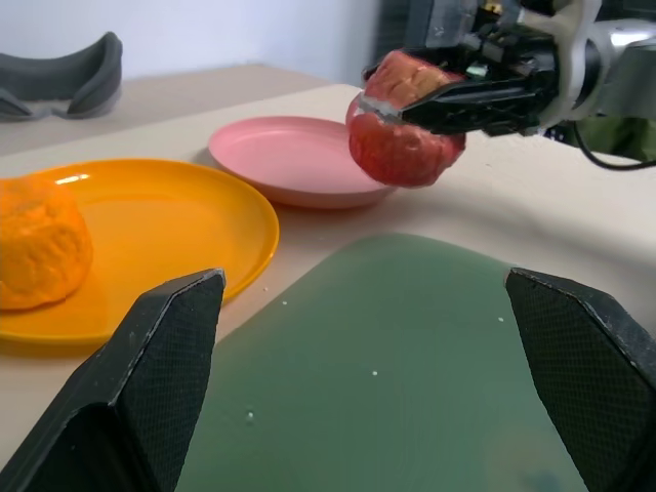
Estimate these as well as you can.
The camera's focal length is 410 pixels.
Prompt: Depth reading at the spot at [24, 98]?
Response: 0.477 m

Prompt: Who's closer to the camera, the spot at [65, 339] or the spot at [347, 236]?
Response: the spot at [65, 339]

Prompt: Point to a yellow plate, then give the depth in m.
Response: [175, 219], 0.295 m

